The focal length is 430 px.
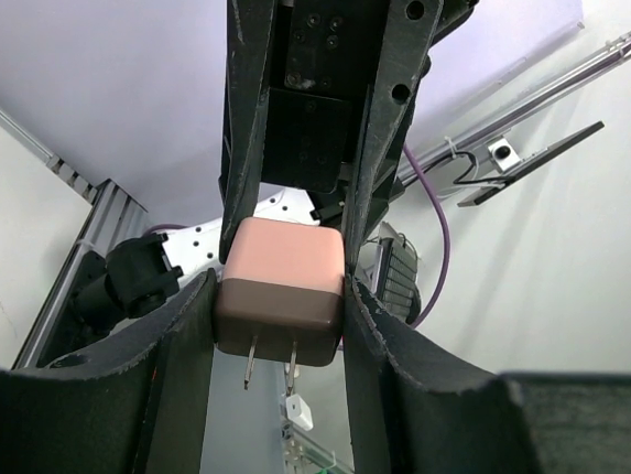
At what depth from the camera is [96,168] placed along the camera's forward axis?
73.2 centimetres

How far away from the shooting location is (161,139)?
0.720 m

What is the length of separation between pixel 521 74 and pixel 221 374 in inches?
29.66

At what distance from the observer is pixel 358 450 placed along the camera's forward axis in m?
0.101

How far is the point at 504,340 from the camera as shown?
1281 millimetres

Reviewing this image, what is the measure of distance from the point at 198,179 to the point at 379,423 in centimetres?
75.1

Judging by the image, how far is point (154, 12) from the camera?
0.602 metres

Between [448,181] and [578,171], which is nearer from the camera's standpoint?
[448,181]

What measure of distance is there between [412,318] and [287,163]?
79.4 cm

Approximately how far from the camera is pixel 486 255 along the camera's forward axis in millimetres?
1110

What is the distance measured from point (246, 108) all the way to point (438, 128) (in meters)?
0.706

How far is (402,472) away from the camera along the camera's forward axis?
6.8 centimetres

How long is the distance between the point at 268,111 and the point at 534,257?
1.090m

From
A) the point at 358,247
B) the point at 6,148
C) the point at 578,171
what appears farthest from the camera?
the point at 578,171

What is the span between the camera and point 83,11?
1.927 ft

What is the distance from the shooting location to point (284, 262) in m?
0.142

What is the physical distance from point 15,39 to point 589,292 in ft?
4.570

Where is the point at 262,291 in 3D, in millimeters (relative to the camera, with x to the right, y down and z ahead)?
(-16, 17, 132)

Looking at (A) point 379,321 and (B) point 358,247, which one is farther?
(B) point 358,247

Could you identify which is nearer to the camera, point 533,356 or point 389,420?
point 389,420

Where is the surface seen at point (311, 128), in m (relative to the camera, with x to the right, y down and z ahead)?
(-0.002, -0.052, 0.207)

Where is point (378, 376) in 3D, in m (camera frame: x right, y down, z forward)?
(0.011, 0.024, 0.075)

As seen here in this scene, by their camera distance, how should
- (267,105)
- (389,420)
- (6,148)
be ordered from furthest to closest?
1. (6,148)
2. (267,105)
3. (389,420)
